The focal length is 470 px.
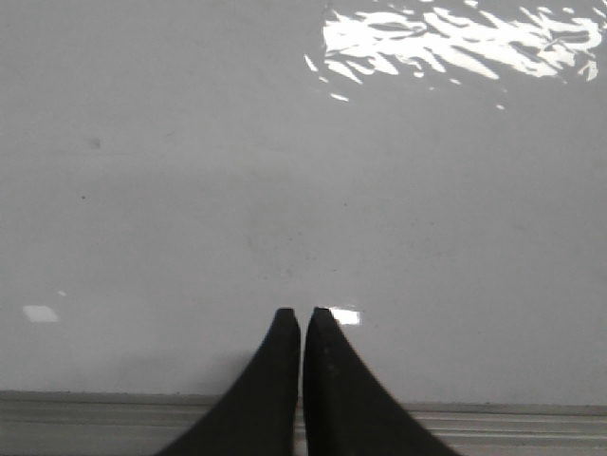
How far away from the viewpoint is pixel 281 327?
0.100m

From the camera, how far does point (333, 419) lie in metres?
0.070

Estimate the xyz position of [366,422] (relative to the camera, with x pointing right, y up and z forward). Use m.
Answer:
(0.009, -0.031, 0.069)

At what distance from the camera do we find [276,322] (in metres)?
0.103

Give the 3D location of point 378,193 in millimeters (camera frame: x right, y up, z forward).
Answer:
(26, 5, 161)

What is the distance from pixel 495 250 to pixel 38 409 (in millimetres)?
155

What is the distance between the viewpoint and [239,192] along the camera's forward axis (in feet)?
0.529

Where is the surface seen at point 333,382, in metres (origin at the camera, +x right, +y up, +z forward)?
(0.005, -0.030, 0.080)

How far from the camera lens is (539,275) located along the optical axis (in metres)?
0.158

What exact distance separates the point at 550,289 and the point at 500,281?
1.7 centimetres

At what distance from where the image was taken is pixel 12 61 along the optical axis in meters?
0.165

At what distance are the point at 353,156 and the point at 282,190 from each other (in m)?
0.027

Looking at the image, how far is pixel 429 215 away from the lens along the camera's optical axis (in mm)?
160

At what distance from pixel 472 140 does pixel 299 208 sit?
6.4cm

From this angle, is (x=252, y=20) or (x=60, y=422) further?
(x=252, y=20)

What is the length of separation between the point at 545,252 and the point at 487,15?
8.4 cm

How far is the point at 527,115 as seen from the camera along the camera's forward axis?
0.533 feet

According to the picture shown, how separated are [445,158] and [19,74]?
15.1 cm

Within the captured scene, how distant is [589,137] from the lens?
0.162 meters
